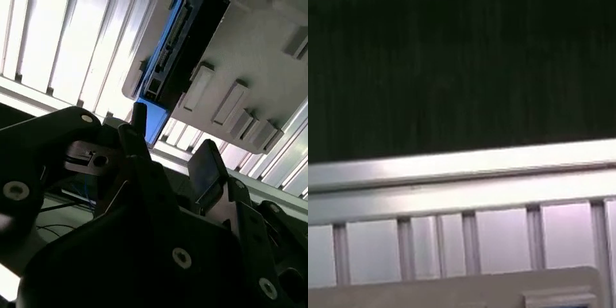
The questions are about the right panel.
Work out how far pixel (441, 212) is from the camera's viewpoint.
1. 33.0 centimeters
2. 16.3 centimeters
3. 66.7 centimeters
1. 33.0 centimeters
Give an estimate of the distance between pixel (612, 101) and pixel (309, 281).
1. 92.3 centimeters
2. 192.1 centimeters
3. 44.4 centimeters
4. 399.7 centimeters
1. 92.3 centimeters
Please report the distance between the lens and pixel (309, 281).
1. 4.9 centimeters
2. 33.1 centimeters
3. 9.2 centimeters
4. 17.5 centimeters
2. 33.1 centimeters
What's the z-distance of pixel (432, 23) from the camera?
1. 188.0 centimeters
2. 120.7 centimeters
2. 120.7 centimeters
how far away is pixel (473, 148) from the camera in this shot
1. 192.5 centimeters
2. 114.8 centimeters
2. 114.8 centimeters
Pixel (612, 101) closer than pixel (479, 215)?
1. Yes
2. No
2. No
